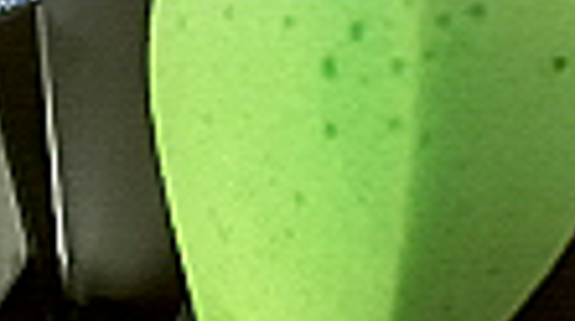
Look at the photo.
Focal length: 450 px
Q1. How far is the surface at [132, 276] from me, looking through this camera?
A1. Roughly 13.8 in.

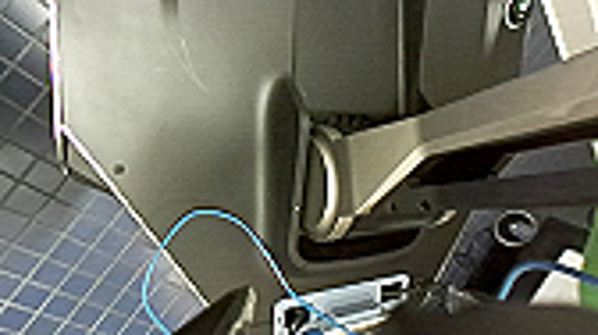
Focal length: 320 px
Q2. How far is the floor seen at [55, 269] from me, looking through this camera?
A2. Roughly 24.3 in.

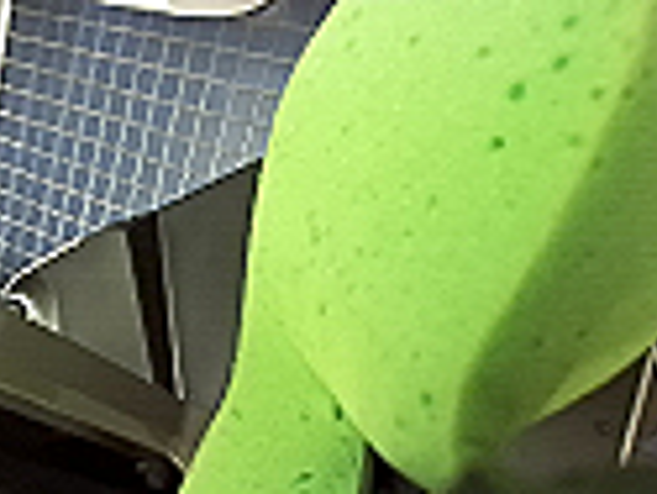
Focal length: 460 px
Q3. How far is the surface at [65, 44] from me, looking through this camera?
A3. Roughly 34.4 in.

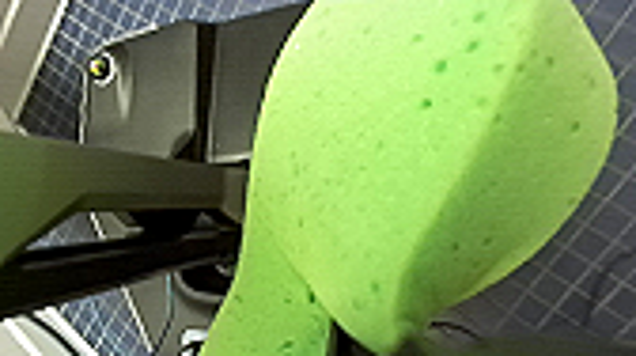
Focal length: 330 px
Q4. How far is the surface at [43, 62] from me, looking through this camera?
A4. Roughly 38.2 in.

